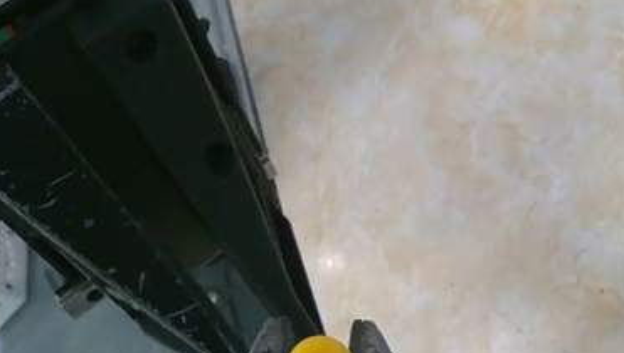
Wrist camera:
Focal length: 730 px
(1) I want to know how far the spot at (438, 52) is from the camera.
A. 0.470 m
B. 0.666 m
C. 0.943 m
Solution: A
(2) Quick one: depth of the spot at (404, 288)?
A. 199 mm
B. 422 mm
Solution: B
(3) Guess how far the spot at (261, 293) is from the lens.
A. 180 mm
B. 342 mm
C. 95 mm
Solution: A
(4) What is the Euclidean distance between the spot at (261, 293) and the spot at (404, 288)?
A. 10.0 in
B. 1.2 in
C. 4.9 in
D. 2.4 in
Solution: A
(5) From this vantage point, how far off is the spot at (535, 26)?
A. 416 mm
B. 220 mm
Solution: A
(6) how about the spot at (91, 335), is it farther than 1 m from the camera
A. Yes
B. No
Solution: B
